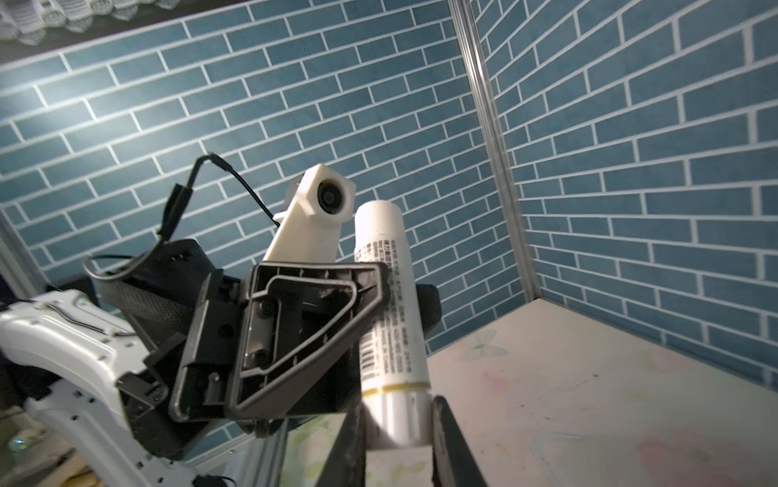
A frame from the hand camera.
Across and up/down, how far is the white cylindrical plastic glue stick at x=393, y=356 from where the TCP is pointing (centimetres)?
=> Right by 0.0cm / up by 1.6cm
how far ahead of the gripper tips is the white cylindrical plastic glue stick at x=393, y=356 along its axis
Report lengths in centimetres.
=> 0.8cm
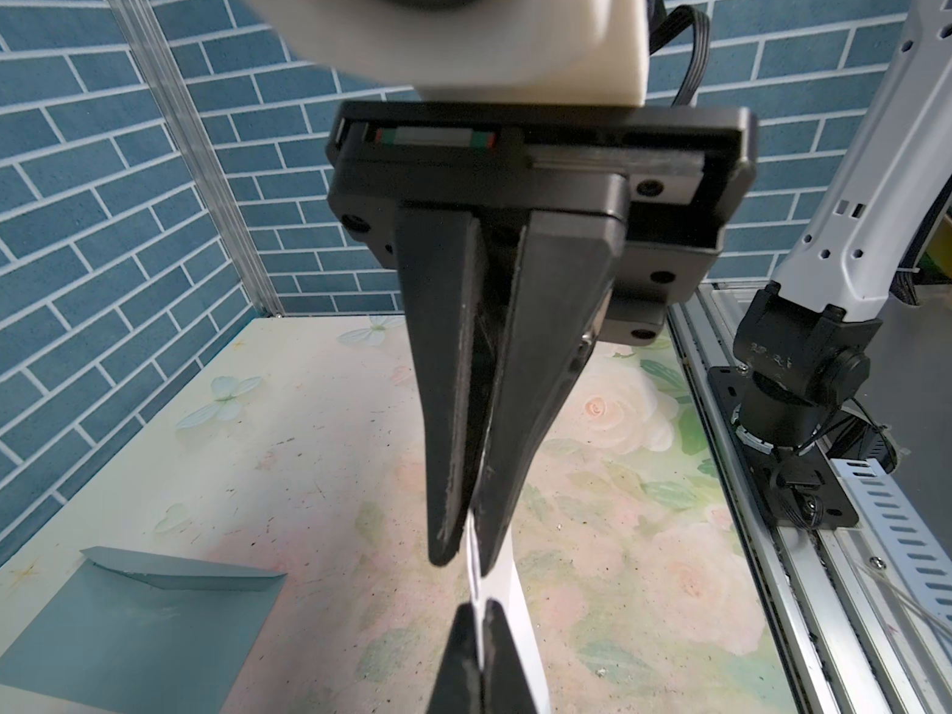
Across and up/down, how far is the envelope at x=141, y=639 from where the TCP is pointing (centimetres)?
=> Left by 28.3cm / down by 25.0cm
how far ahead of the gripper tips is the envelope at x=141, y=639 along its axis
Report lengths in centimetres.
=> 16.2cm
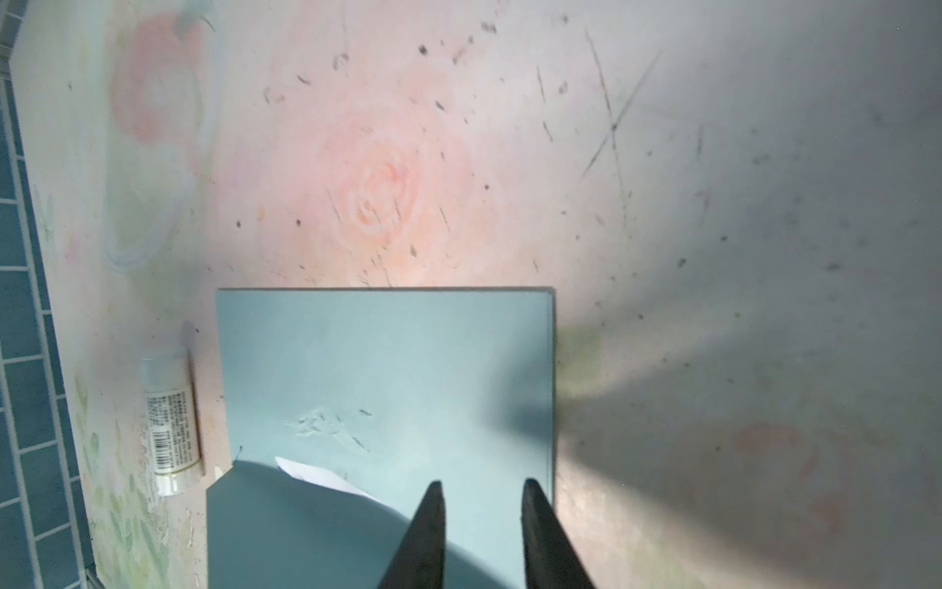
how far ahead of the gripper tips is the white glue stick at x=165, y=369 along its axis
Report lengths in centimetres.
=> 12.9cm
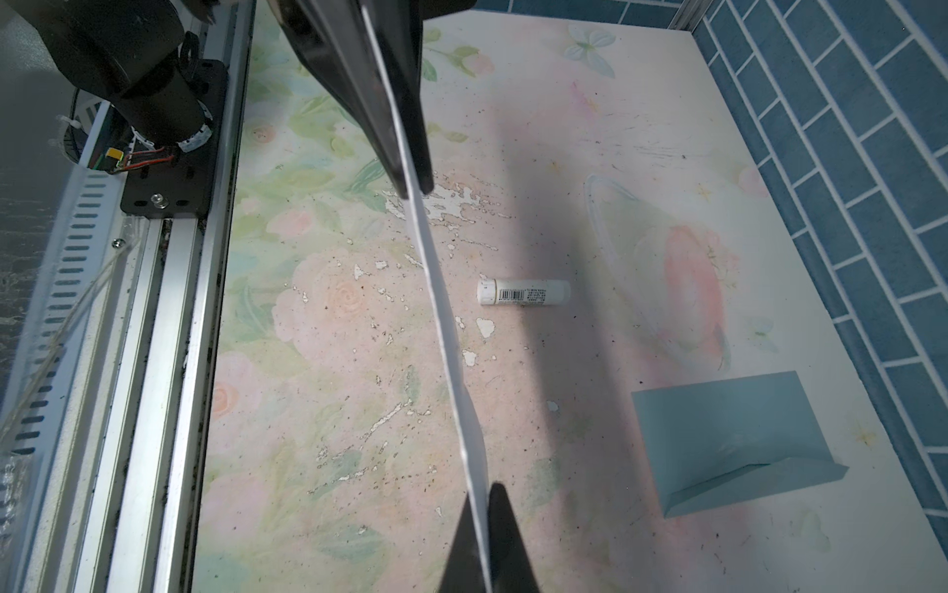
how far ahead of the gripper tips is the teal envelope at x=735, y=443 along its axis
Report lengths in centimetres.
=> 19.4cm
